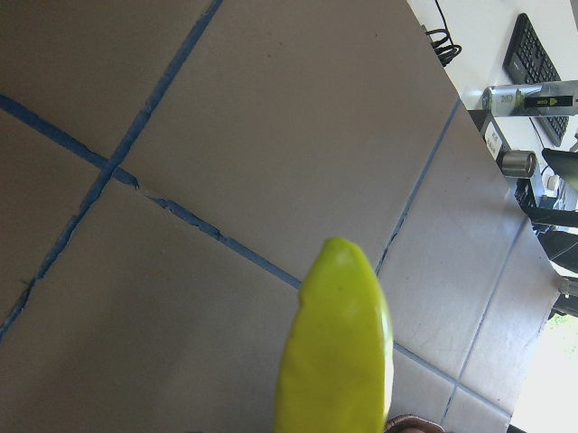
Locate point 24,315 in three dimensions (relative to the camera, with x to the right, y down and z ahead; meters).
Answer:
(-0.207, 0.076, 0.328)

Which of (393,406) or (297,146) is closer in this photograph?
(297,146)

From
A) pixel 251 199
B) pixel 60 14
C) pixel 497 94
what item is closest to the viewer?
pixel 60 14

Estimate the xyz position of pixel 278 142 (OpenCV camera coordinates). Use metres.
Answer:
(-0.012, -0.084, 0.462)

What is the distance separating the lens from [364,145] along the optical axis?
1.821ft

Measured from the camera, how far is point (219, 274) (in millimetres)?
440

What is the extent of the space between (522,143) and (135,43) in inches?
40.68

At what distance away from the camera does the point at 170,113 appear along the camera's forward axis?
0.38 m

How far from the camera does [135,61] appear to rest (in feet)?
1.15

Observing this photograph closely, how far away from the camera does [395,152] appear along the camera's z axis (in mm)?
599

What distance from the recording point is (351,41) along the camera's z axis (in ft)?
1.67

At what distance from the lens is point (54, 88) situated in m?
0.32

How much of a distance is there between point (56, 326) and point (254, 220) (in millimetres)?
209

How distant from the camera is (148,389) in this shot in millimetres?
408

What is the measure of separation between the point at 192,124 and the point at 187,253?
124 millimetres

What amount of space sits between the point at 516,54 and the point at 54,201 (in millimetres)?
1031

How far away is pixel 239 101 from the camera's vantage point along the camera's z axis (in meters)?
0.42

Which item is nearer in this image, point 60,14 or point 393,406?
point 60,14

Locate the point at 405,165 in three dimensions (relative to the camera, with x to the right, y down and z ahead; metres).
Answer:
(0.172, -0.079, 0.622)

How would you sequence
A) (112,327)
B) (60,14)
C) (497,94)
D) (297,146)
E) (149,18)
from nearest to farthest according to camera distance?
1. (60,14)
2. (149,18)
3. (112,327)
4. (297,146)
5. (497,94)

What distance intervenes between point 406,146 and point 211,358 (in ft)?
1.30

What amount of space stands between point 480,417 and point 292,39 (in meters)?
0.94

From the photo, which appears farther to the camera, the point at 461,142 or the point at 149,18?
the point at 461,142
